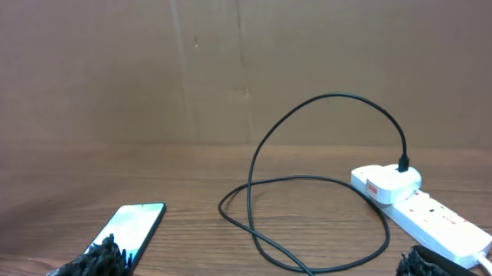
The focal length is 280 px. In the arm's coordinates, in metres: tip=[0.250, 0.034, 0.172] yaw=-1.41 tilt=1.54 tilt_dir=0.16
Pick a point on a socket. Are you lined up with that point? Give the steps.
Socket: pixel (428, 213)
Spot straight below the gripper: below the image
Gap right in the image ≈ 0.188 m
Gap up in the image ≈ 0.215 m
Image right, in the arm's axes = (cos(yaw), sin(yaw)) = (cos(-1.41), sin(-1.41)) = (0.160, -0.987)
Image up, in the arm's axes = (-sin(yaw), cos(yaw)) = (0.987, 0.160)
Move = gap right · image right + gap up · image up = 0.188 · (0.160, -0.987) + 0.215 · (0.987, 0.160) = (0.242, -0.151) m
New position = tip + move = (0.250, 0.034) + (0.242, -0.151) = (0.492, -0.117) m
Distance to move = √(0.242² + (-0.151)²) = 0.285 m
Lined up (within 0.02 m)? 0.285 ≥ 0.02, so no
